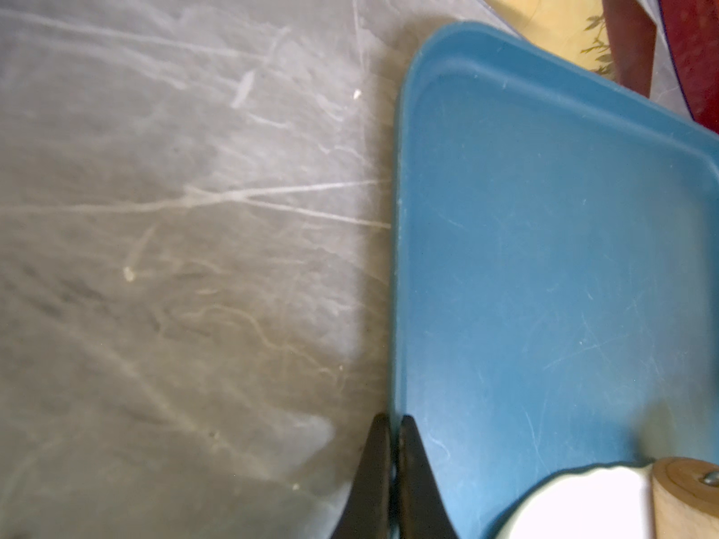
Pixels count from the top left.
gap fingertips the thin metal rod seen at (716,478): 16 cm.
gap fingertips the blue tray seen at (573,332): 9 cm.
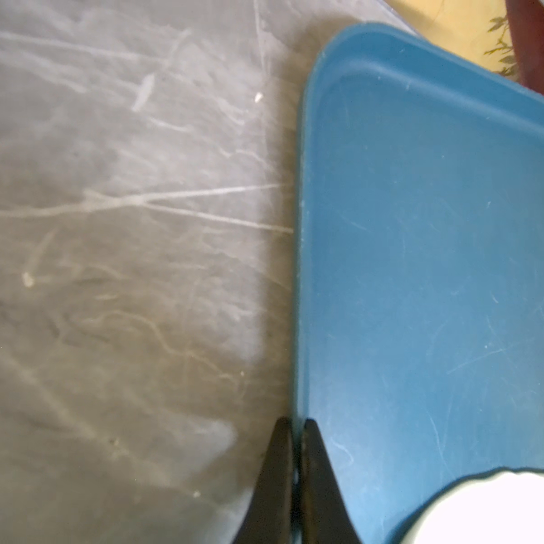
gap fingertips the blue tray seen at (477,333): 9 cm.
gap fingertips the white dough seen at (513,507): 12 cm.
